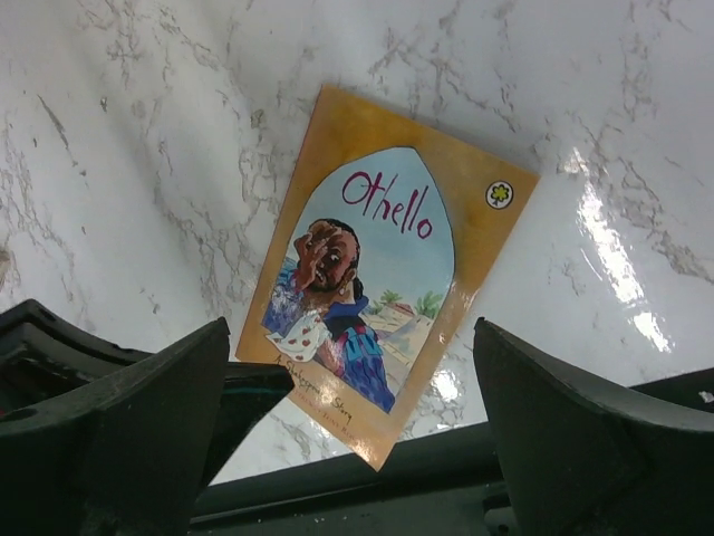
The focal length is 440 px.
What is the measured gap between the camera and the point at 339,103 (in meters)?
0.245

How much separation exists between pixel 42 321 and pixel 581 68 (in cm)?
25.5

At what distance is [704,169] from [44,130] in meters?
0.430

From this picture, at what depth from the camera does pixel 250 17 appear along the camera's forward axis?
0.254 metres

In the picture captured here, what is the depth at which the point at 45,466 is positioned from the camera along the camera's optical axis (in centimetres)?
6.1

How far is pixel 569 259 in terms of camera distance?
0.224 m

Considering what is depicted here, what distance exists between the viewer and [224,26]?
261mm

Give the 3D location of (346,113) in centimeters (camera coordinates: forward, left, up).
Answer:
(24.5, 0.5, 8.8)

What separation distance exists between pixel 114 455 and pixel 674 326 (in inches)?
9.61

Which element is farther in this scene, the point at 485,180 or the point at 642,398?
the point at 485,180

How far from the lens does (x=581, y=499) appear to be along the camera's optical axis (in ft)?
0.255

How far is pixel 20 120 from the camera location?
0.343m

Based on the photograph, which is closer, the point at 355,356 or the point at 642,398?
the point at 642,398

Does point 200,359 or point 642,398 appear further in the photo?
point 200,359

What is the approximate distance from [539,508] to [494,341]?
43mm

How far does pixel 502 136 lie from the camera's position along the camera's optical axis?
221 mm

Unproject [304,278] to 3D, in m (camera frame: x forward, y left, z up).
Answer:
(0.278, 0.033, -0.006)

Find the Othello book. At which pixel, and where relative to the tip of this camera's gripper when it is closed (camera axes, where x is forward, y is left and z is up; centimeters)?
[368, 280], offset (10.9, -1.0, 1.4)
